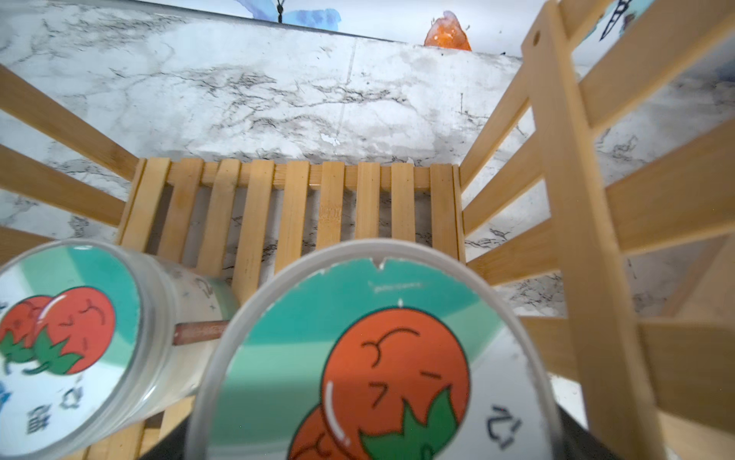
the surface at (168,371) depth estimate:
12.1 centimeters
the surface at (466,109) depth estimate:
27.0 centimeters
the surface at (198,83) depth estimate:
27.3 centimeters
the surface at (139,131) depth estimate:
25.5 centimeters
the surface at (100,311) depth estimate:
10.7 centimeters
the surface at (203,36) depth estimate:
29.1 centimeters
